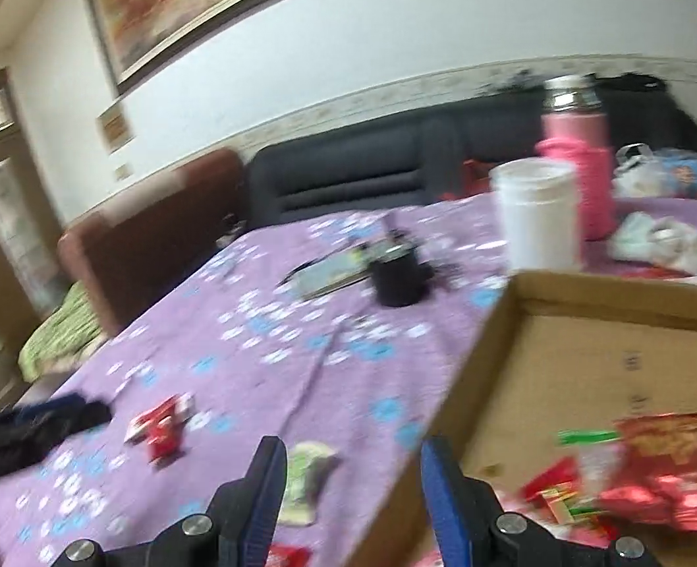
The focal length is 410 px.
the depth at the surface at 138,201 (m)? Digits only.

1.446

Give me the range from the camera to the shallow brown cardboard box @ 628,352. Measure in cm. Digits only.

23.5

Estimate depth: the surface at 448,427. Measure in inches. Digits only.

8.6

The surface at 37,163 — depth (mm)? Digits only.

2600

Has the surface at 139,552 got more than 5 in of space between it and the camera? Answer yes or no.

No

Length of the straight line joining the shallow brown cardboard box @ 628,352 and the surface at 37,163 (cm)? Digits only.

385.6

